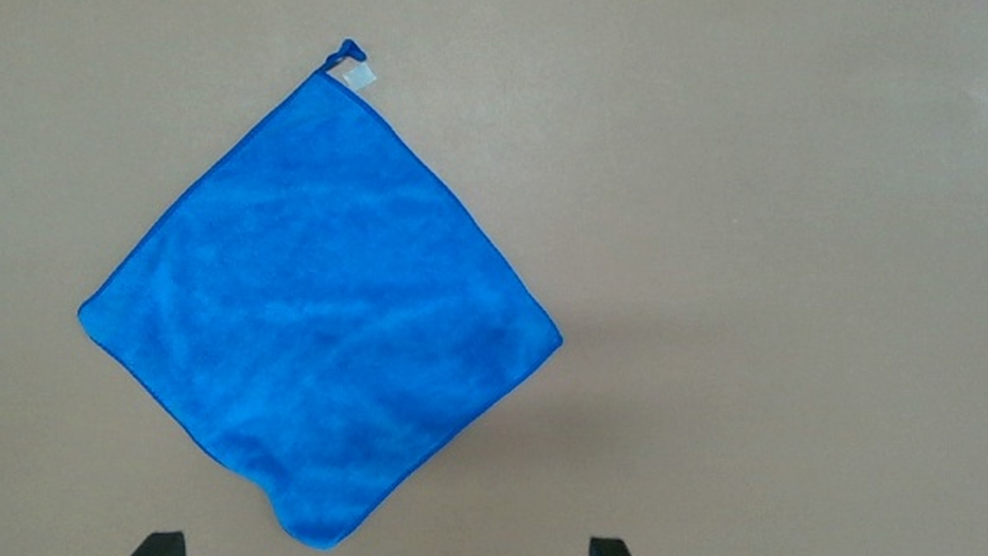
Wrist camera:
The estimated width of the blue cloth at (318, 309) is 29.3cm.
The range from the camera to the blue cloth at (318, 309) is 55.1cm.
